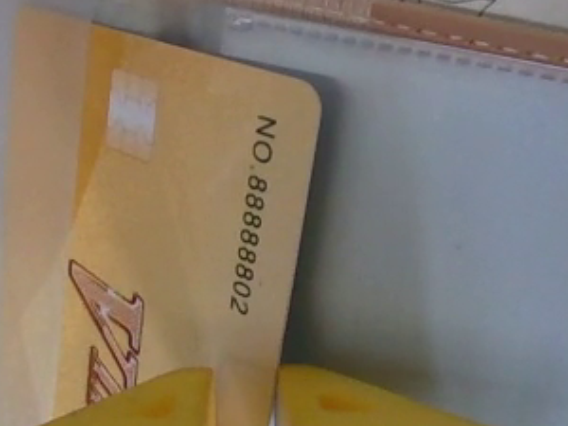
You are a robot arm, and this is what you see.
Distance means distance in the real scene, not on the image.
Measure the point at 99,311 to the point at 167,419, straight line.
about 4.0 centimeters

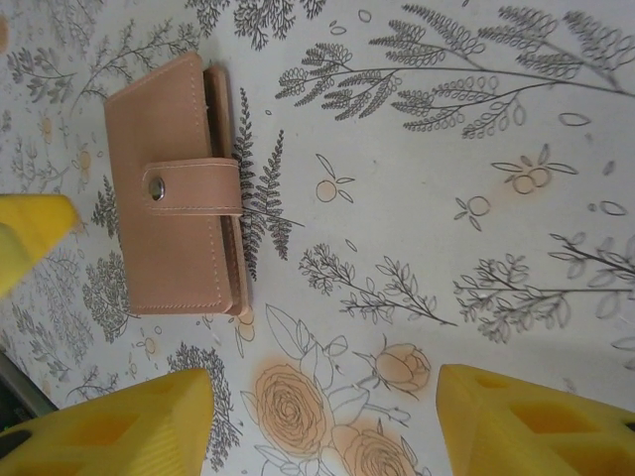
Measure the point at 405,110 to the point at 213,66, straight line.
about 8.6 centimeters

